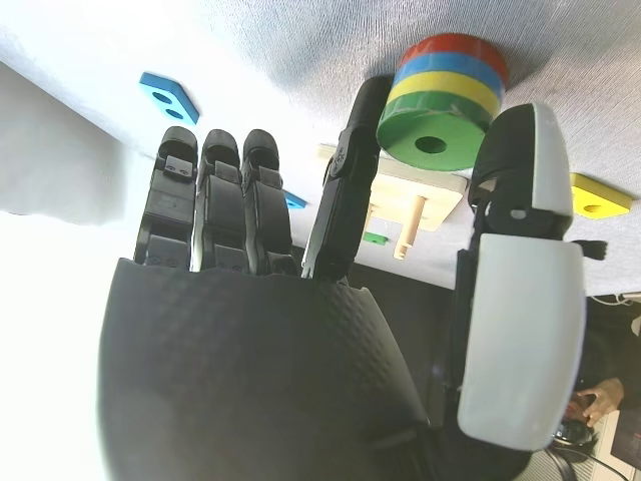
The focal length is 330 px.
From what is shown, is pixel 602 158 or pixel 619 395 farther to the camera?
pixel 619 395

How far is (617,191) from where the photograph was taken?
19.0cm

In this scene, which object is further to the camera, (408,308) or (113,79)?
(408,308)

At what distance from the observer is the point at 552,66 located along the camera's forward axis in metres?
0.123

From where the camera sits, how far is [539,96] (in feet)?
0.457

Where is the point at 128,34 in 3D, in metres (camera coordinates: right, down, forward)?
(-0.119, -0.135, 0.190)

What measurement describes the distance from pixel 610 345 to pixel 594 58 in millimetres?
1813

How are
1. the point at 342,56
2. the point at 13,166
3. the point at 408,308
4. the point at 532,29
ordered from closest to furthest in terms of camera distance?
the point at 532,29 < the point at 342,56 < the point at 13,166 < the point at 408,308

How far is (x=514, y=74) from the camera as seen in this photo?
5.23 inches

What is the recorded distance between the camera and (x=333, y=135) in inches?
9.28

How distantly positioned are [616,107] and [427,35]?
8.3cm

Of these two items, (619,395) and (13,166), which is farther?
(619,395)

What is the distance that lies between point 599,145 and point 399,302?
0.870 meters

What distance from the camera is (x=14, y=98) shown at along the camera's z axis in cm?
31.5

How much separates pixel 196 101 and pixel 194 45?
0.231ft

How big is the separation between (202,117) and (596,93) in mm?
261

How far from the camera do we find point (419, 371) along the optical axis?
1078 millimetres

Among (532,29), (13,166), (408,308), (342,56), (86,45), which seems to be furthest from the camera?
(408,308)

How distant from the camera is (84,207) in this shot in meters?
0.430

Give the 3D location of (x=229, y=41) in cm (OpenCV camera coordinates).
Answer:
(-5.2, -11.5, 17.0)

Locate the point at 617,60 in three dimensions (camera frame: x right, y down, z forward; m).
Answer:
(0.100, -0.071, 0.111)

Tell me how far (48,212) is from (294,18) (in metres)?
0.400

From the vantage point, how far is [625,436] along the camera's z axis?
2475 millimetres
